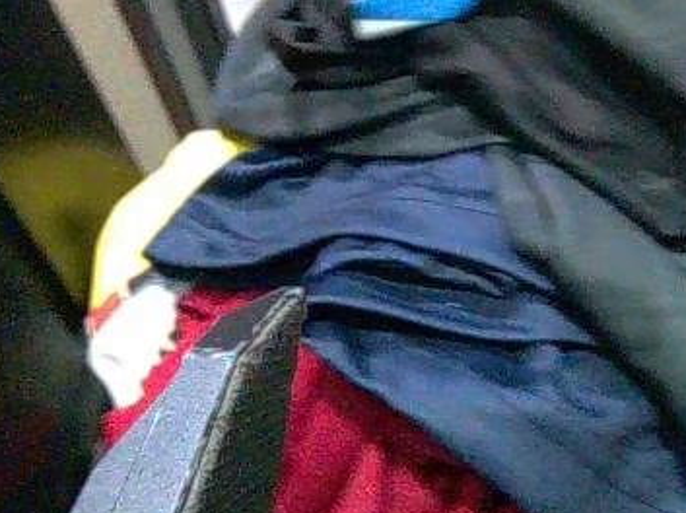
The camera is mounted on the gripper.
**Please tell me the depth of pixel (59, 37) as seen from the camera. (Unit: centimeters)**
37.0

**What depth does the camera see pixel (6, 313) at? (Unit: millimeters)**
304

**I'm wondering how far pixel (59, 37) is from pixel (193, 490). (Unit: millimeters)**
338

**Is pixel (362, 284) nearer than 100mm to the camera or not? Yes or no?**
No.

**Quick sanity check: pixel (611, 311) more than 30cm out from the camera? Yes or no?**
No.

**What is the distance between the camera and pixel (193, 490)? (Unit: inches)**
3.0

